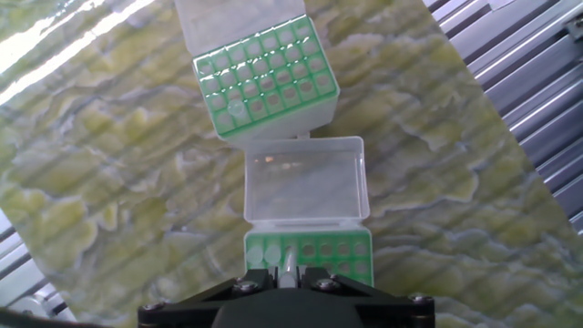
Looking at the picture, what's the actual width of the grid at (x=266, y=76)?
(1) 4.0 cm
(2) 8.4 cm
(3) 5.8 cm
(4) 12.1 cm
2
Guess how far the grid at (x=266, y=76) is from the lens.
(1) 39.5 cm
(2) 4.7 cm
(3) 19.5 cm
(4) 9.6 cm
1
